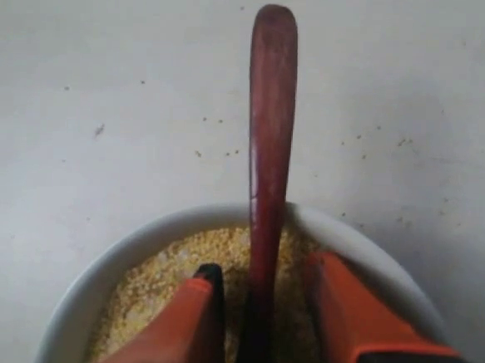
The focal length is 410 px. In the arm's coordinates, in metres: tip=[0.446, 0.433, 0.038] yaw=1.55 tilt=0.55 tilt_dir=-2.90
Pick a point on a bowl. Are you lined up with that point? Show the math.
Bowl: pixel (109, 258)
Where the gripper would land: (270, 296)
Gap right in the image ≈ -0.050 m
Gap up in the image ≈ 0.010 m
Image right, in the arm's axes = (cos(yaw), sin(yaw)) = (cos(1.55), sin(1.55)) = (0.021, 1.000)
Image up, in the arm's axes = (-sin(yaw), cos(yaw)) = (-1.000, 0.021)
Move = gap right × image right + gap up × image up = -0.050 × (0.021, 1.000) + 0.010 × (-1.000, 0.021) = (-0.011, -0.050) m
Goal = tip + move = (0.446, 0.433) + (-0.011, -0.050) = (0.435, 0.383) m
Distance to move = √((-0.011)² + (-0.050)²) = 0.051 m
Lined up (within 0.02 m)? 0.051 ≥ 0.02, so no
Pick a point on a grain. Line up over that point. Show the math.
Grain: pixel (150, 283)
Where the gripper would land: (270, 296)
Gap right in the image ≈ -0.039 m
Gap up in the image ≈ 0.002 m
Image right, in the arm's axes = (cos(yaw), sin(yaw)) = (cos(1.55), sin(1.55)) = (0.021, 1.000)
Image up, in the arm's axes = (-sin(yaw), cos(yaw)) = (-1.000, 0.021)
Move = gap right × image right + gap up × image up = -0.039 × (0.021, 1.000) + 0.002 × (-1.000, 0.021) = (-0.003, -0.039) m
Goal = tip + move = (0.446, 0.433) + (-0.003, -0.039) = (0.443, 0.394) m
Distance to move = √((-0.003)² + (-0.039)²) = 0.039 m
Lined up already (within 0.02 m)? 0.039 ≥ 0.02, so no
